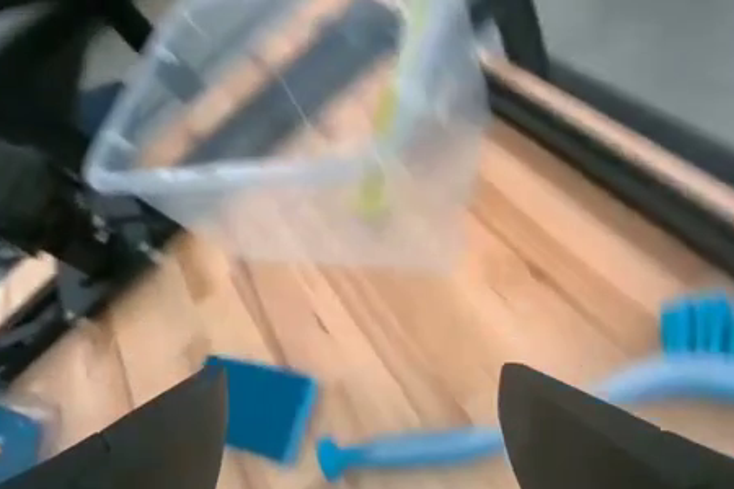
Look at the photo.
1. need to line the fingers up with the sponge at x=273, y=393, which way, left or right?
Left
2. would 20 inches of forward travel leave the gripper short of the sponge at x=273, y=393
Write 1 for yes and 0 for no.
0
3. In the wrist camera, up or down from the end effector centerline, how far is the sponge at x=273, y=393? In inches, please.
Down by 5.7 inches
